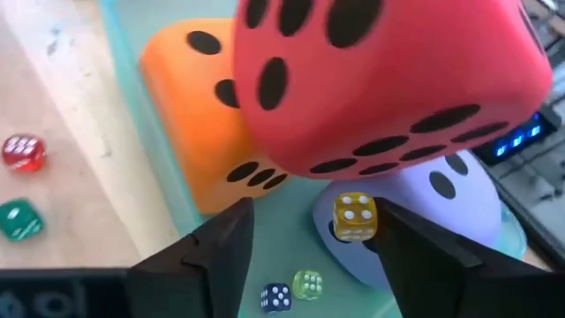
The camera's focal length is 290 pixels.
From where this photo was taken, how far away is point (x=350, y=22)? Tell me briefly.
2.6 inches, roughly.
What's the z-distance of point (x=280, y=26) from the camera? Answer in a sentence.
It's about 3.3 inches away.
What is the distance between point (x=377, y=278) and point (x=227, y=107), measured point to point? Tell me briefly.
Looks like 5.1 inches.
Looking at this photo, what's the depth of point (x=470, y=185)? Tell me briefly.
6.3 inches or so.
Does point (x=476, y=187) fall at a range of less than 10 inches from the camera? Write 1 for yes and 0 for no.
1
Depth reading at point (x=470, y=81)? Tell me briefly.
2.7 inches from the camera.
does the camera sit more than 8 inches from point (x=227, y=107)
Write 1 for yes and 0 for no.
0
